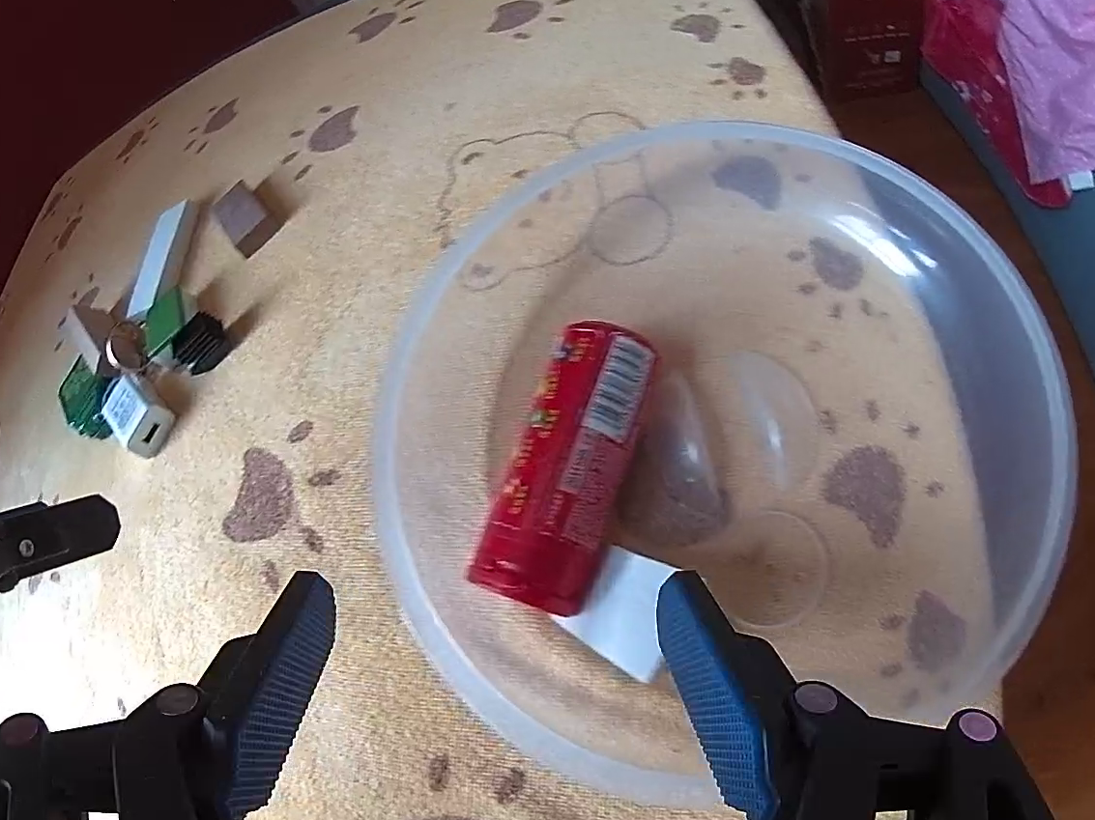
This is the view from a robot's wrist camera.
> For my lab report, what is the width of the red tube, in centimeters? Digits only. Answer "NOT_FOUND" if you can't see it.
3.3
